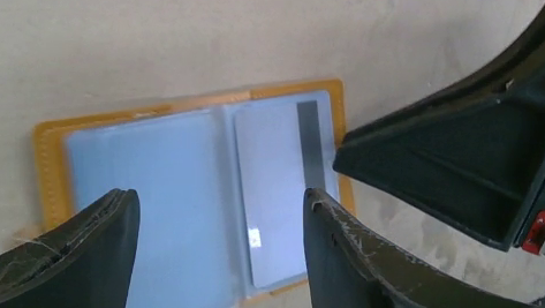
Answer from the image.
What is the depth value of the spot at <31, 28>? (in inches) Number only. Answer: 7.2
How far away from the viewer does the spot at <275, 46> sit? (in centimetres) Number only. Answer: 24.8
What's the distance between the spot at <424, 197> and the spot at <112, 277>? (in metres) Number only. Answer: 0.150
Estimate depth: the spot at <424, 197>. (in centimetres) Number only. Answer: 22.4
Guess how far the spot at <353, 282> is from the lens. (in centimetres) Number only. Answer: 8.7
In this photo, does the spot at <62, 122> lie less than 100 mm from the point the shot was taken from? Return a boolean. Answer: False
